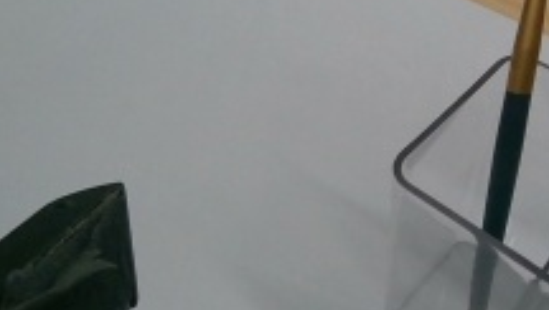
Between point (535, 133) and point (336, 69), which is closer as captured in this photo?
point (535, 133)

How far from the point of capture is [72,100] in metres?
0.32

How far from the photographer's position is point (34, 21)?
0.37m

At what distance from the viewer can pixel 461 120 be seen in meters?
0.15

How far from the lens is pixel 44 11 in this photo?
14.86 inches

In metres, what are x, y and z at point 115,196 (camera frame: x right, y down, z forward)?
(-0.024, 0.007, 0.087)

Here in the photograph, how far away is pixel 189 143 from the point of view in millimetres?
289

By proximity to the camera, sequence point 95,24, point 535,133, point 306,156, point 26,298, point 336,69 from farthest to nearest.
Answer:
point 95,24
point 336,69
point 306,156
point 535,133
point 26,298

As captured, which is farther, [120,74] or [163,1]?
[163,1]

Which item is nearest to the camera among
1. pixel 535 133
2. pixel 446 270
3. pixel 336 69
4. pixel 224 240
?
pixel 446 270

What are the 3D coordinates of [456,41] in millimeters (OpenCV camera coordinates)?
(106, -66, 317)

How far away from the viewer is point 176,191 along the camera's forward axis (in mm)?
270

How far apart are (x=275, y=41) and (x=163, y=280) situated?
161mm

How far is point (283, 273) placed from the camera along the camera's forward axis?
0.23 m

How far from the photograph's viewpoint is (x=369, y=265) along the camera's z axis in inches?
9.10

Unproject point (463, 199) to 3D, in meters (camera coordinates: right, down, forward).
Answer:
(0.067, 0.016, 0.189)

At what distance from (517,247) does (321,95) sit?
131 mm

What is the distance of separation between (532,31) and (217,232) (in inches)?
6.27

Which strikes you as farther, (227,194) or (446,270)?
(227,194)

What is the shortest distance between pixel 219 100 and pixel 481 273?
0.666ft

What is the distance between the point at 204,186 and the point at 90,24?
0.16 metres

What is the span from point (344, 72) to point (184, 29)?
10.7cm

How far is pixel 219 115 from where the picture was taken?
29.9 cm
